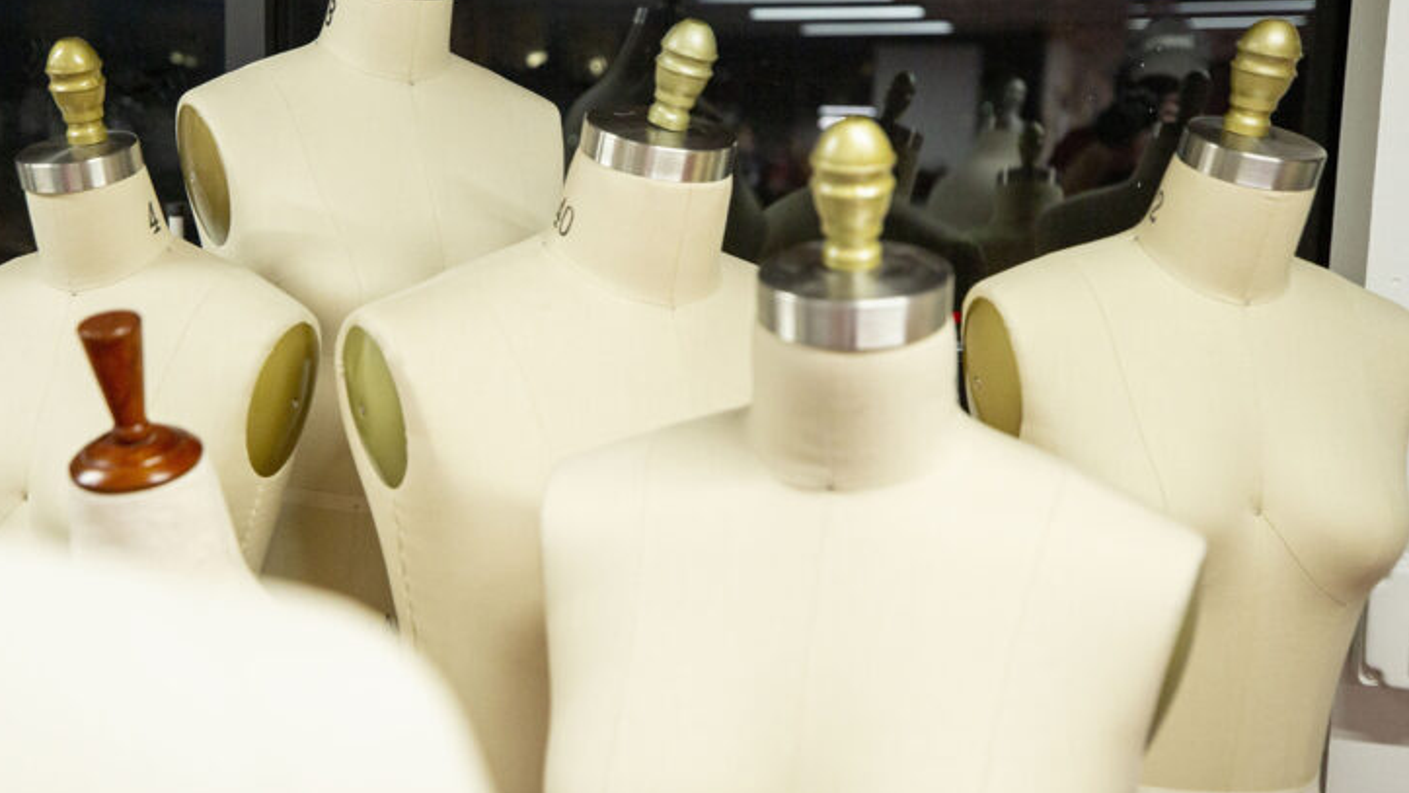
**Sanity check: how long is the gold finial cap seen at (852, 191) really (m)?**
0.082

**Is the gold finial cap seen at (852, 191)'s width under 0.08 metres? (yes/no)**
yes

